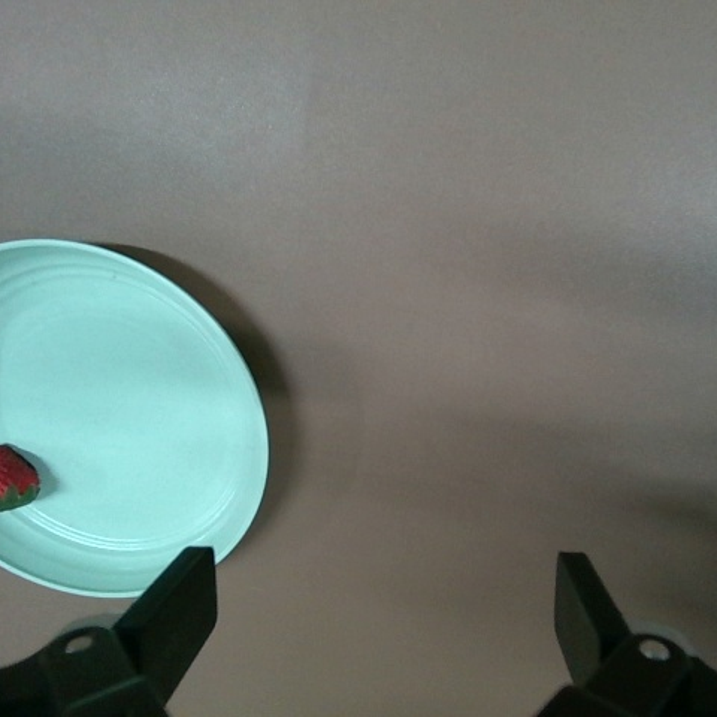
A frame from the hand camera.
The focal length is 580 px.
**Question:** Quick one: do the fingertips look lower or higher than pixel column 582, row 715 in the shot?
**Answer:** higher

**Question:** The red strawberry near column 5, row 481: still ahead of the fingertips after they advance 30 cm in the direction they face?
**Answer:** no

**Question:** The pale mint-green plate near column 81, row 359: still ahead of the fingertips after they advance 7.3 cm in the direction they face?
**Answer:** yes

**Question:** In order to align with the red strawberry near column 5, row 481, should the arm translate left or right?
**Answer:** left

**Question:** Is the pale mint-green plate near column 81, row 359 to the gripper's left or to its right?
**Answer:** left

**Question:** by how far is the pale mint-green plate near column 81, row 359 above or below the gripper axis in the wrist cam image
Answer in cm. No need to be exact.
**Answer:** up by 5

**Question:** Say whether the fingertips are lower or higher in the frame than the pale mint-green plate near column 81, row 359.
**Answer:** lower

